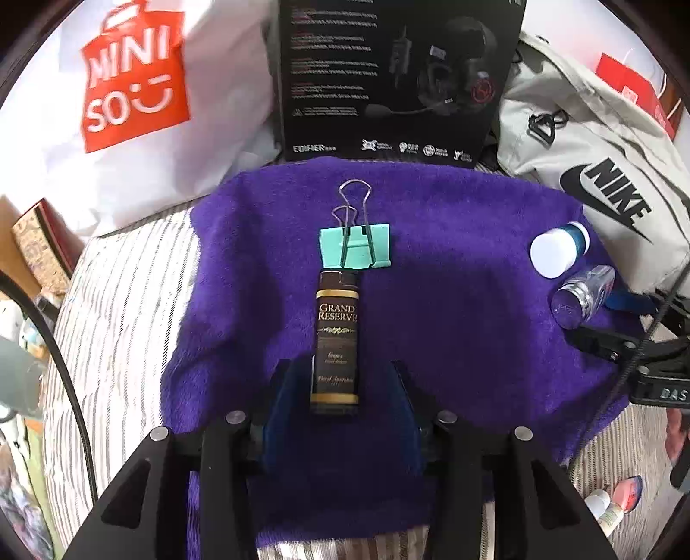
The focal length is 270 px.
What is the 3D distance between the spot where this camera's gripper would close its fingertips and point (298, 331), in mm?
30

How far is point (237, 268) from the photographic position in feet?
0.42

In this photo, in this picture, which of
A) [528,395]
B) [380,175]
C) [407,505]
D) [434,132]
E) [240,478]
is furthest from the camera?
[434,132]

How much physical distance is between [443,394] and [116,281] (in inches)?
9.67

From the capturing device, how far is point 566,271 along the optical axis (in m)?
0.17

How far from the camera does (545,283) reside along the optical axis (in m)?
0.17

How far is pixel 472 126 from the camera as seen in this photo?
0.660 feet

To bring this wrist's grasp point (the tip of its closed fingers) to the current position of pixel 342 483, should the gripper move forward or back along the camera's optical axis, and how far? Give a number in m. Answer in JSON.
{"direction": "back", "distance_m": 0.029}

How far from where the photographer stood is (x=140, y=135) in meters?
0.11

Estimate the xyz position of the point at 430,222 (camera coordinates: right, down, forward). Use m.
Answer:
(0.068, -0.058, 0.186)

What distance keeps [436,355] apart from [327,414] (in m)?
0.07

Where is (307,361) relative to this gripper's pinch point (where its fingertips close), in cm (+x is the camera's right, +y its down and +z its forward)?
(-1.7, -0.3, 0.2)

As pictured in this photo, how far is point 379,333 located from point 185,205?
0.652 ft

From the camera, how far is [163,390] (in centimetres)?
8.3

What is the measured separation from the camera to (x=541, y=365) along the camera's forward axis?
5.25 inches

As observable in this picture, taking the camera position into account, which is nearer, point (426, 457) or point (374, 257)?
point (426, 457)

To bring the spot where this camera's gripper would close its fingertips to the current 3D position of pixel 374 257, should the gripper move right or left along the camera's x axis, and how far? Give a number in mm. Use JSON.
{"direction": "right", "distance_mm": 21}

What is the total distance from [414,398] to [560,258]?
0.548ft

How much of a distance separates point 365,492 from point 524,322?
14.4 centimetres

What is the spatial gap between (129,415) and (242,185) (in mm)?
167

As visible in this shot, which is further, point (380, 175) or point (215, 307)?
point (380, 175)

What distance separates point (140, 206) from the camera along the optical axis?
0.535 ft

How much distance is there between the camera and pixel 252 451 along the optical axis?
2.56 inches

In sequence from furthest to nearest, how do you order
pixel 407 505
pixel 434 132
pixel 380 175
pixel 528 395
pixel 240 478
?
pixel 434 132 → pixel 380 175 → pixel 528 395 → pixel 407 505 → pixel 240 478

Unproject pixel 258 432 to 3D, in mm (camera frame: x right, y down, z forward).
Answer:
(-25, 41, 71)

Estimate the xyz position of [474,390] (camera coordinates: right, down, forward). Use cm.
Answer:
(7.4, 5.0, 12.7)
